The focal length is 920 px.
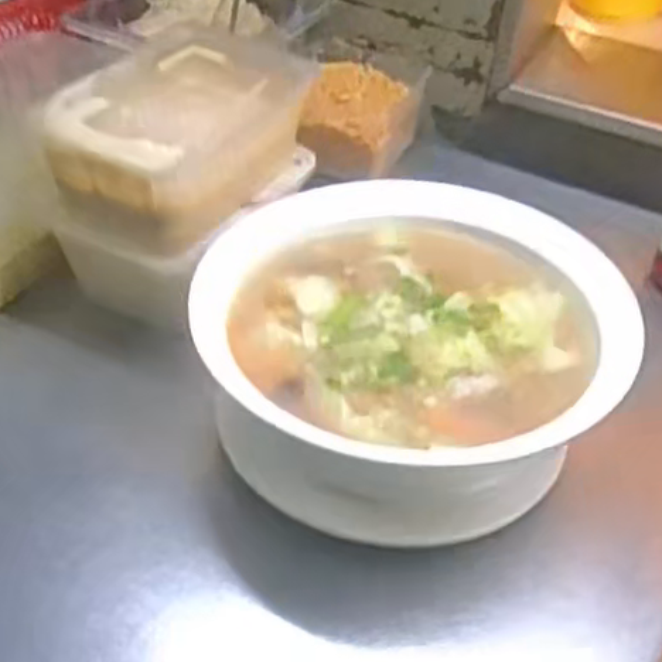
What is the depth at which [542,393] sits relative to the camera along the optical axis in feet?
1.53

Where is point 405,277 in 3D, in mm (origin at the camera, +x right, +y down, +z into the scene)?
(43, -30, 533)

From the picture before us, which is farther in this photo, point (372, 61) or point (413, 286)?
point (372, 61)

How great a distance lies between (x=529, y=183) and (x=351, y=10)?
204mm

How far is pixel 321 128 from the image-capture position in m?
0.70

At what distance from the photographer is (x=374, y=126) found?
2.338 feet

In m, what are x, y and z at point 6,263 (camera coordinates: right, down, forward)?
(-0.207, -0.042, 0.594)

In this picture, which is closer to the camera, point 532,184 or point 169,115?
point 169,115

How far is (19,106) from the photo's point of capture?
702 millimetres

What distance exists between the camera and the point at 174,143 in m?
0.54

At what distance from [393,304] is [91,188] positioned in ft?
0.61

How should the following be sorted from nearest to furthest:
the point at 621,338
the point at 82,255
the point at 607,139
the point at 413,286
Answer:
the point at 621,338, the point at 413,286, the point at 82,255, the point at 607,139

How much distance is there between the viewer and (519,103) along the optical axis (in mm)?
751

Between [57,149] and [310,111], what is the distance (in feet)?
0.80

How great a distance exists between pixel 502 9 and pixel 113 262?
367 mm

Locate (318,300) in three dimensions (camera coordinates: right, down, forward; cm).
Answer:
(-0.7, -1.7, 51.6)

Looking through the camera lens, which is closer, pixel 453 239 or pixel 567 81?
pixel 453 239

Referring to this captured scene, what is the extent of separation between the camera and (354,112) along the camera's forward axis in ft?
2.36

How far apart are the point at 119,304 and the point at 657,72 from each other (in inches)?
19.79

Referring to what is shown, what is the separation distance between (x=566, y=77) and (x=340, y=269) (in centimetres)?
34.8

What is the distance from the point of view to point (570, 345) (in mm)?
496

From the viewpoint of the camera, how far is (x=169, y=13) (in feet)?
2.51

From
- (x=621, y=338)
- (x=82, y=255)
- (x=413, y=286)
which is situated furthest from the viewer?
(x=82, y=255)
